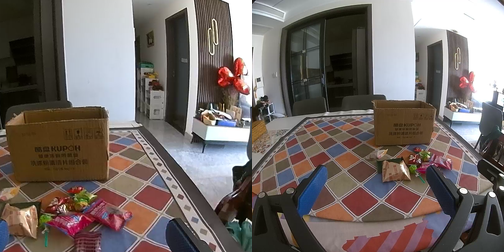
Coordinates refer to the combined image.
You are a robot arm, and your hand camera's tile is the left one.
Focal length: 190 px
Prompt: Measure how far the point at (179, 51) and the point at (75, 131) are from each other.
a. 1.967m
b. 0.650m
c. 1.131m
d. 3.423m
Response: d

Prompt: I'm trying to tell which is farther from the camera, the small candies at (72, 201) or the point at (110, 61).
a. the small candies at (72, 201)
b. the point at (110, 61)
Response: b

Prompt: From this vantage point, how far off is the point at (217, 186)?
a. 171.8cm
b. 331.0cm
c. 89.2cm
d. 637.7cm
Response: a

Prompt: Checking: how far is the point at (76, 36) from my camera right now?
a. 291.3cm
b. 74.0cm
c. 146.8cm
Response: c

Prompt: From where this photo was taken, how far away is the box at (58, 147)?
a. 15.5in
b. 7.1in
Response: a

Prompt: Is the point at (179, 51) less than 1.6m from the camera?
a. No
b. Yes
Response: a

